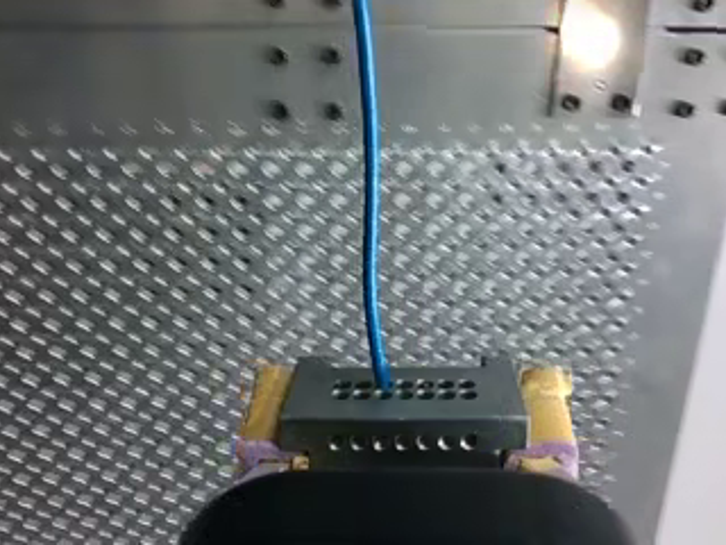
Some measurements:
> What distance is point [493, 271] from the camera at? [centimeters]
It's about 44.3 cm away.
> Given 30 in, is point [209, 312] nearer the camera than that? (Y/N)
Y.
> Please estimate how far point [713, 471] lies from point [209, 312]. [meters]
About 0.417 m, straight-line.
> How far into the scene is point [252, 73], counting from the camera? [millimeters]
I'd say 396 mm.
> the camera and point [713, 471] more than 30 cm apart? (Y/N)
Y.
